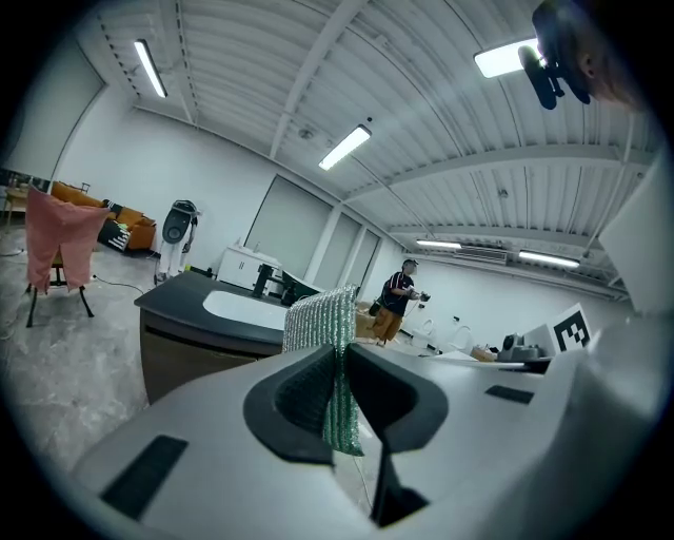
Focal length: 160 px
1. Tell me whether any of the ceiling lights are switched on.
Yes, the ceiling lights are on.
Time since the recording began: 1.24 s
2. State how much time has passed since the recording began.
1.24 s
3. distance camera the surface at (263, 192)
Approx. 2.96 meters
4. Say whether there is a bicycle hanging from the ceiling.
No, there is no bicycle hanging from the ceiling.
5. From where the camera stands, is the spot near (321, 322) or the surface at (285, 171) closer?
The spot near (321, 322)
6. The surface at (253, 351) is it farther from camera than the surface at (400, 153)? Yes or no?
No
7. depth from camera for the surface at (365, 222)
Approx. 4.30 meters
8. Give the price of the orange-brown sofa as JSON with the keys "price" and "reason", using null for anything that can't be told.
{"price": null, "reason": "The photo doesn't show what the sofa cost."}
